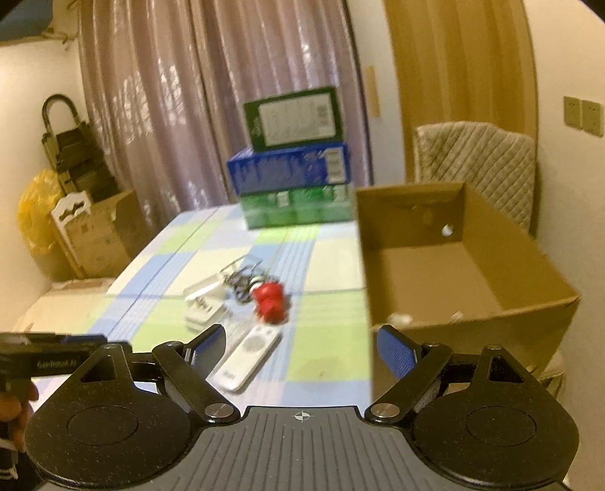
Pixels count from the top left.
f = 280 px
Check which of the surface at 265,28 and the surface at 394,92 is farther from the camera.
Looks like the surface at 265,28.
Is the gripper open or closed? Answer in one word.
Open
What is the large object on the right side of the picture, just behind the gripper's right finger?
An open cardboard box
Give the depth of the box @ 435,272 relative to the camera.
Somewhere near 17.8 inches.
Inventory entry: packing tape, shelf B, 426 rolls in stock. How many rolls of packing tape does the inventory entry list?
426 rolls
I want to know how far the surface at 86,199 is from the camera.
The depth is 53.3 inches.
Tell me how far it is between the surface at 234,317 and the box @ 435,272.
Somewhere around 13.7 inches.
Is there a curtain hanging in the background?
Yes, a shiny curtain hangs behind the table.
